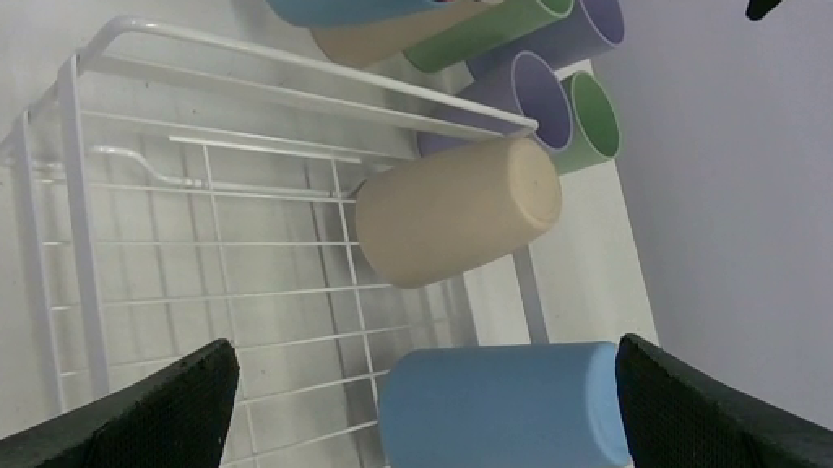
Q: Rebuilding this photo as paper cutout layers, should the blue cup at [471, 415] be placed in front of the green cup at [460, 41]?
A: Yes
Q: A scan reads the image's pixels row by row starting from the top. Which does it reach first, the blue cup at [471, 415] or the green cup at [460, 41]?
A: The green cup
